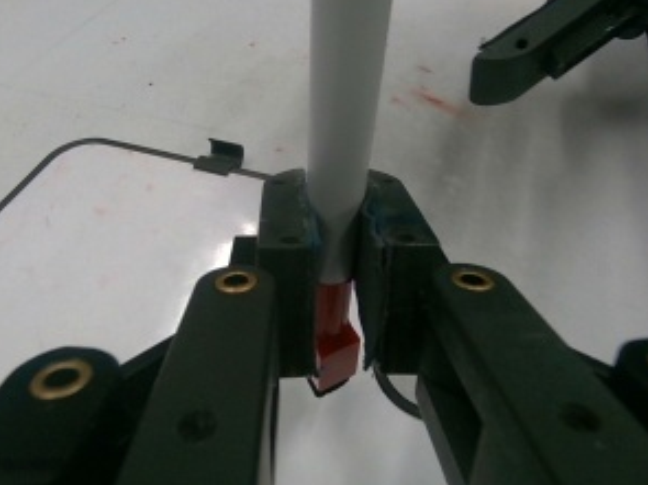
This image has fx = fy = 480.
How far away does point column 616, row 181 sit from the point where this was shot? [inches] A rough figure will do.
9in
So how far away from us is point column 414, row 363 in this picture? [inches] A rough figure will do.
4in
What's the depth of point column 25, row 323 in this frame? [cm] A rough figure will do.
15cm
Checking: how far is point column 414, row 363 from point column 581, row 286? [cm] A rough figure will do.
12cm
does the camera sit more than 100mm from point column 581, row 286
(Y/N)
Y
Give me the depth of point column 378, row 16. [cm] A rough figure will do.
7cm
